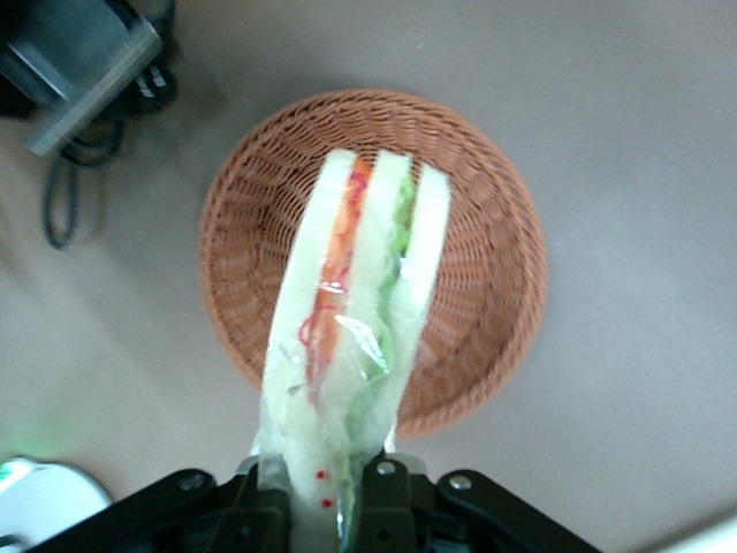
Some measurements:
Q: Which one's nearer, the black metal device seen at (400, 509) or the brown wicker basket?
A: black metal device
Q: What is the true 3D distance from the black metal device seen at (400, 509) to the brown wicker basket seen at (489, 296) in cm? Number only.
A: 31.9
